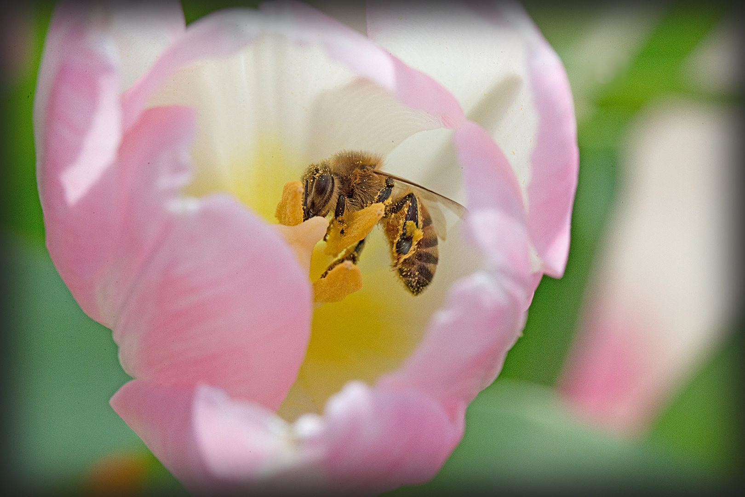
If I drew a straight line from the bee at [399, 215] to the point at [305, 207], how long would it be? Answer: approximately 0.6 cm
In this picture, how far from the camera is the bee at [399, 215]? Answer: approximately 8.0 cm
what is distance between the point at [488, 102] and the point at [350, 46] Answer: approximately 1.2 cm
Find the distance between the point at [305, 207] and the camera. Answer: approximately 8.0 cm
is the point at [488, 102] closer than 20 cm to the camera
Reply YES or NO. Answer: YES
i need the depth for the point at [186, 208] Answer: approximately 6.3 cm
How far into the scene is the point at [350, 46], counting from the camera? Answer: approximately 7.0 cm
